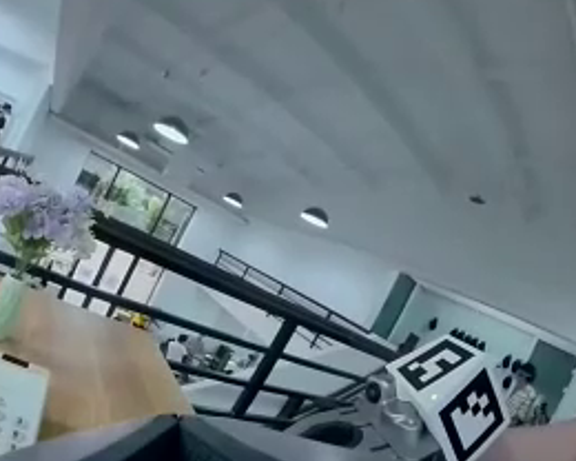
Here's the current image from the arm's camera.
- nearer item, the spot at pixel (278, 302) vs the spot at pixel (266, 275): spot at pixel (278, 302)
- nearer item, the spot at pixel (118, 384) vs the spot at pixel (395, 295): spot at pixel (118, 384)
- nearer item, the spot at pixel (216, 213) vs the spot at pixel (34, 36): spot at pixel (34, 36)
